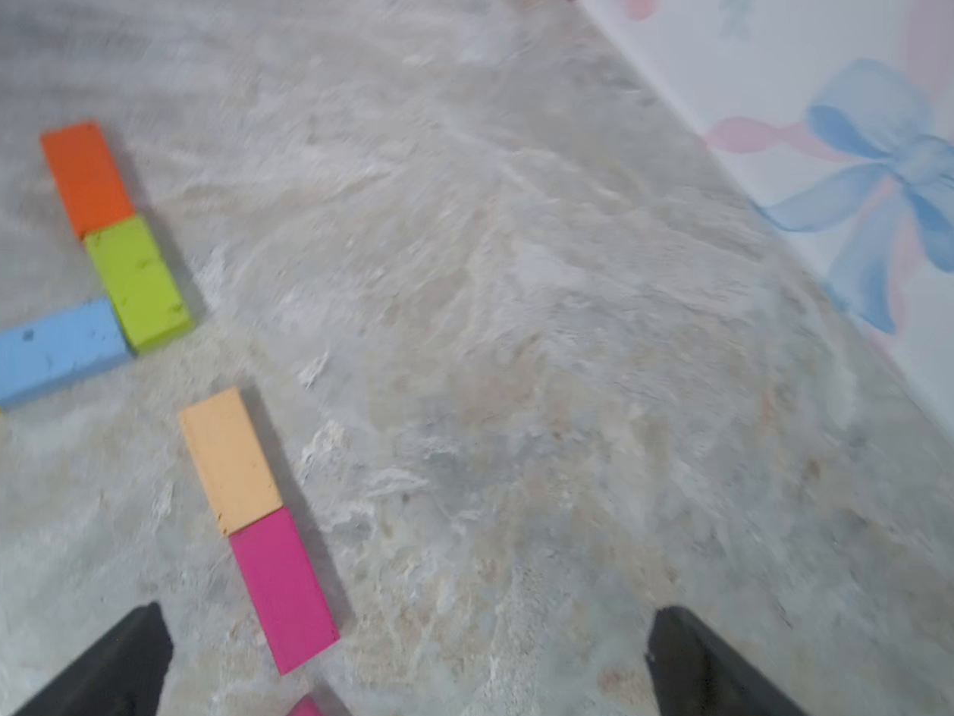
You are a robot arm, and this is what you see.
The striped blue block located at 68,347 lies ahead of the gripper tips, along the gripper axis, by 0.151 m.
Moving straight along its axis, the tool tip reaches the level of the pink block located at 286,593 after 0.096 m.
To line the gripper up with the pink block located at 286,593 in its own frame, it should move 0.061 m left and 0.108 m down.
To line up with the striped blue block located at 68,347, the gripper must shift left.
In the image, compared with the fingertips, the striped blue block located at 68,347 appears higher.
